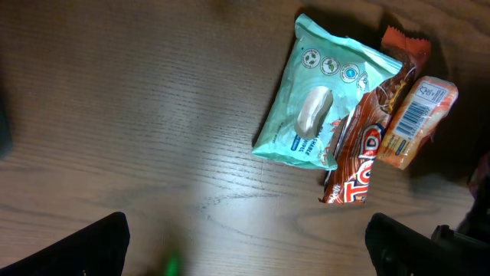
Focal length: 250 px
To slide the orange packet located at 431,98 until it touches the teal packet located at 335,69, which way, right or left, must the orange packet located at 431,98 be pushed as seen in the image? -> Left.
Suppose the planner flips the frame vertically. Which side, right or left, holds the teal packet located at 335,69? -> Right.
To keep a napkin apart from the orange packet located at 431,98, which side of the photo, left or right, should it be placed on? -> Left.
